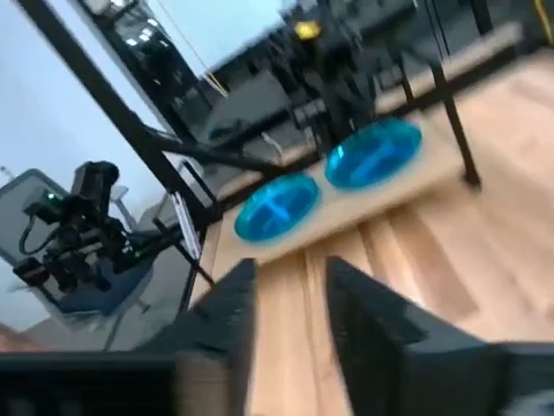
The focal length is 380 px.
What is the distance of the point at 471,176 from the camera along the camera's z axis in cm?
50.0

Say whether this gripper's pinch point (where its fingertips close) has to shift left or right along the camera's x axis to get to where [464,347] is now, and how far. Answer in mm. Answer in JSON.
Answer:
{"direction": "right", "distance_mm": 26}

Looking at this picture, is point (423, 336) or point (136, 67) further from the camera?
point (136, 67)

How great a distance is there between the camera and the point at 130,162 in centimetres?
305.3

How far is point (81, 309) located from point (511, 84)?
1717 mm

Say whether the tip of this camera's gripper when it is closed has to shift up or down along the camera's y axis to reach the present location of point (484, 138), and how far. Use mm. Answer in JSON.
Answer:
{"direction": "up", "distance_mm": 124}

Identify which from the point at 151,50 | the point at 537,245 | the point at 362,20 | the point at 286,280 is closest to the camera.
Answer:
the point at 537,245

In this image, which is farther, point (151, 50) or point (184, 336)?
point (151, 50)

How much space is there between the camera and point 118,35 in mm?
3146

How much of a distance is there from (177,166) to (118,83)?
9.405 ft

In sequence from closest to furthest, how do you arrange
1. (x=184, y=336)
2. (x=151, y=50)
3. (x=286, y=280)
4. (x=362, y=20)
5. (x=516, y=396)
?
(x=516, y=396) < (x=184, y=336) < (x=286, y=280) < (x=362, y=20) < (x=151, y=50)

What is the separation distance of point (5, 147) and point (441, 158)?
3.10m

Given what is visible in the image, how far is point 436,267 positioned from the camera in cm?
44.0

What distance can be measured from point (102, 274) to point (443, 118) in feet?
2.58

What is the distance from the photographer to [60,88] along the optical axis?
268.6cm

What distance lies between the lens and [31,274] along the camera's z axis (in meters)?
0.70

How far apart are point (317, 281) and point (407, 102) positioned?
43.1 centimetres

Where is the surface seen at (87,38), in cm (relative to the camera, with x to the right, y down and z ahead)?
(-160.9, -143.1, 305.2)

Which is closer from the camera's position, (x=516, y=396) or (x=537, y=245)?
(x=516, y=396)

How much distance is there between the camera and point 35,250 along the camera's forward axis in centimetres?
70.8

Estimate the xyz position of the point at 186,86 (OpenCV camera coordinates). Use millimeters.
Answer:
(-806, -1078, 3266)

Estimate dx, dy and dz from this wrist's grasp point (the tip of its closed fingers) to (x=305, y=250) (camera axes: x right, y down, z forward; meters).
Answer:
(0.040, 0.048, 0.486)

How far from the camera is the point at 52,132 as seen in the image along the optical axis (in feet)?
8.98

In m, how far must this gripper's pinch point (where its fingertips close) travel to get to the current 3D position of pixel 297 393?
0.34

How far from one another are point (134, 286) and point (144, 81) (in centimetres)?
235.1

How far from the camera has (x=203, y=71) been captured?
3082 mm

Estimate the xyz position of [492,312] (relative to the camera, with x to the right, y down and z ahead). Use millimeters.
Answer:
(204, 99, 366)
